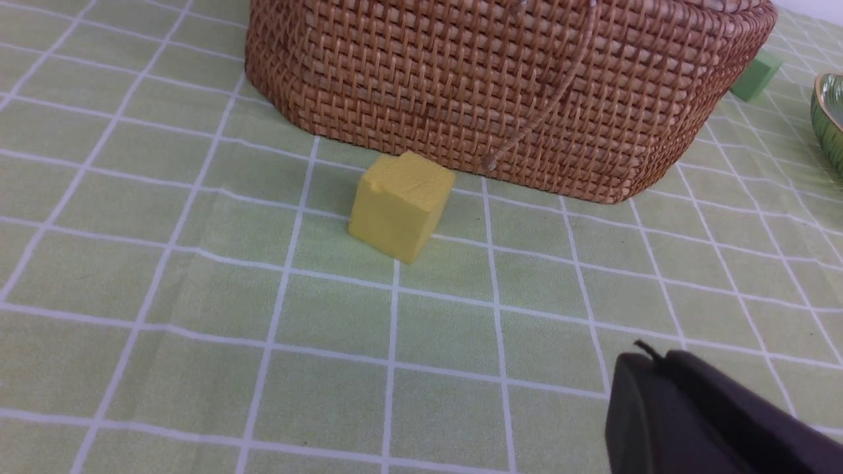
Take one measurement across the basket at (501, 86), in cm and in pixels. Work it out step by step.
Actual size ≈ 23.8 cm
Edge pixels: (270, 101), (717, 101)
Size in pixels = 717 − 270 = 447 px
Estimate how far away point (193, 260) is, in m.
0.240
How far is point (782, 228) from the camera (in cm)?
42.4
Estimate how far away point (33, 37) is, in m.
0.306
